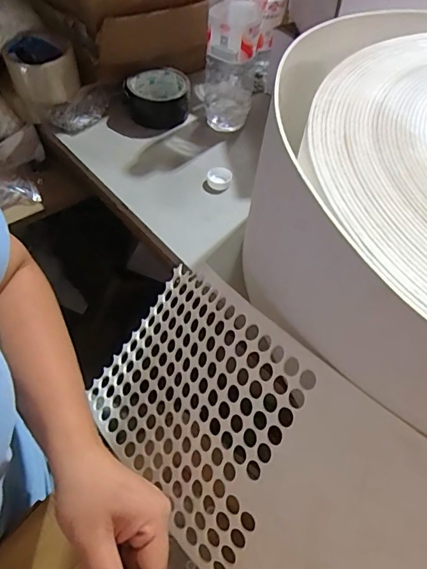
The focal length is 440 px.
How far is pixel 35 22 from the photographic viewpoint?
0.643 meters

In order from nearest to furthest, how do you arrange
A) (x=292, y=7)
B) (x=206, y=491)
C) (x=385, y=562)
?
(x=385, y=562)
(x=206, y=491)
(x=292, y=7)

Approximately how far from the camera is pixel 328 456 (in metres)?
0.311

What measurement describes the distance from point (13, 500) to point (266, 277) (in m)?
0.321

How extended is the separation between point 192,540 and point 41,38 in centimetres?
65.5

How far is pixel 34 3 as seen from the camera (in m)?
0.646

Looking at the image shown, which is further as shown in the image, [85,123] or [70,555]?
[85,123]

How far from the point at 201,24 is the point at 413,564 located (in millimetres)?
722

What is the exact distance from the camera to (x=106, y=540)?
0.962ft

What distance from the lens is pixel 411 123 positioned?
13.06 inches

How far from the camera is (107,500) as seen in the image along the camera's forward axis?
29.8 centimetres

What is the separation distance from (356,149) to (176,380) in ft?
0.848

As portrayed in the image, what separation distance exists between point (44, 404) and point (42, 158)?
1.648 feet

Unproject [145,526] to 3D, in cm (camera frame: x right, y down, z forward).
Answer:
(-4.5, 16.1, 29.5)

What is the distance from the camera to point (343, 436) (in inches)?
12.04

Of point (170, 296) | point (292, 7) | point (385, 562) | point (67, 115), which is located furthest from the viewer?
point (292, 7)

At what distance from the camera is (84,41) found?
2.058ft

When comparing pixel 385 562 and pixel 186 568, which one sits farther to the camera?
pixel 186 568

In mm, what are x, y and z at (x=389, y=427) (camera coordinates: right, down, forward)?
(113, 92, 285)

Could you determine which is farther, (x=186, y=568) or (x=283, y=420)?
(x=186, y=568)

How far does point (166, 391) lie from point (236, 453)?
0.352 ft

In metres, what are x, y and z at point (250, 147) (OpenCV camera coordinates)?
(0.054, -0.200, 0.651)

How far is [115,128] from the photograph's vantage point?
2.177ft
